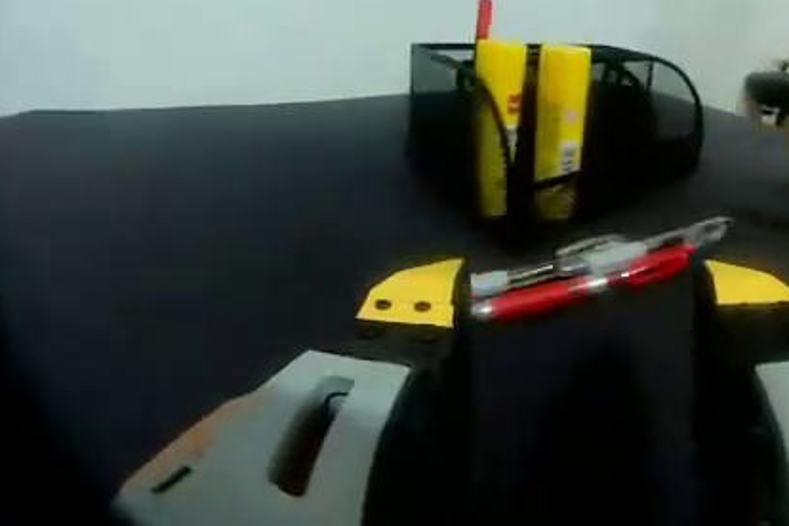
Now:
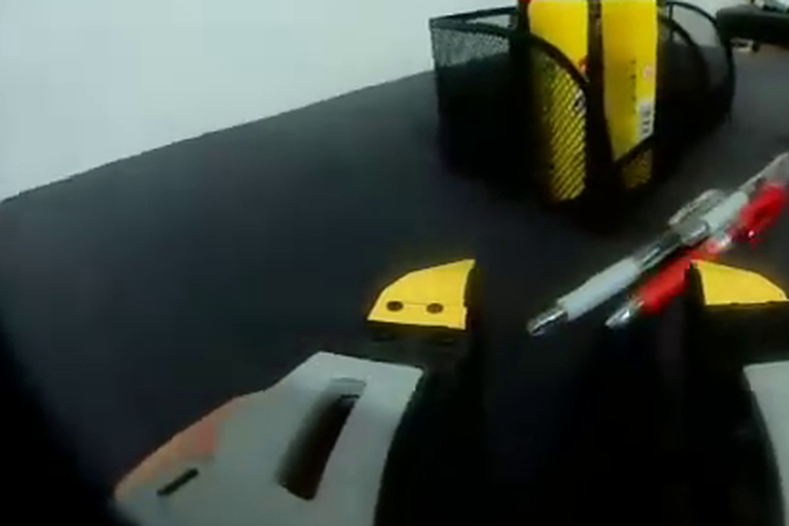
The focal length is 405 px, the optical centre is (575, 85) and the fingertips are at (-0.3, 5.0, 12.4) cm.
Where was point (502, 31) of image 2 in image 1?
[455, 64]
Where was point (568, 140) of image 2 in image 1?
[492, 167]
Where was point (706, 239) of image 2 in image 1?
[580, 275]
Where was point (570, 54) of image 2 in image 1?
[498, 92]
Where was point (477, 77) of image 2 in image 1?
[436, 102]
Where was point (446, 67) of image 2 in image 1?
[417, 91]
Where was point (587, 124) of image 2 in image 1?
[508, 156]
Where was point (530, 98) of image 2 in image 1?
[471, 126]
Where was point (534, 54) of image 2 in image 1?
[475, 88]
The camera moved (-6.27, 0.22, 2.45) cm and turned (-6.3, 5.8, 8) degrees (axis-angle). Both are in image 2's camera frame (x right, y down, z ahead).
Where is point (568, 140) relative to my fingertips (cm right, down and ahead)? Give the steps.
Match in image 1: (492, 167)
Lens distortion: small
Without the rotation = (492, 167) rotated by (6.3, -5.8, -8) degrees = (460, 137)
Shift in x = 460 - 568 = -108 px
Pixels from centre = 460 - 575 = -115 px
Depth = (focal length × move right - pixels from centre × move ahead) / shift = (405 × (-6.27) - (-115) × 2.45) / (-108) = (-2539.35 - (-281.75)) / (-108) = -2257.6 / (-108) = 20.9 cm
Right of the camera = (x - centre x) × depth / focal length = (568 - 575) × 20.9 / 405 = -0.4 cm
Down from the camera = (y - centre y) × depth / focal length = (140 - 85) × 20.9 / 405 = 2.8 cm
From the fingertips = (right, down, depth) - fingertips = (-0.4, 2.8, 20.9) - (-0.3, 5.0, 12.4) = (-0.1, -2.2, 8.5) cm
Is that point where the fingertips would close? no
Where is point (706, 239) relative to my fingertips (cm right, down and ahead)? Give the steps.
Match in image 1: (580, 275)
Lens distortion: noticeable, but triangulation still works here
Without the rotation = (580, 275) rotated by (6.3, -5.8, -8) degrees = (562, 224)
Shift in x = 562 - 706 = -144 px
Pixels from centre = 562 - 575 = -13 px
Depth = (focal length × move right - pixels from centre × move ahead) / shift = (405 × (-6.27) - (-13) × 2.45) / (-144) = (-2539.35 - (-31.85)) / (-144) = -2507.5 / (-144) = 17.4 cm
Right of the camera ≈ 6.2 cm
Down from the camera ≈ 7.2 cm
From the fingertips = (right, down, depth) - fingertips = (6.2, 7.2, 17.4) - (-0.3, 5.0, 12.4) = (6.5, 2.2, 5.0) cm
Is that point where the fingertips would close? no
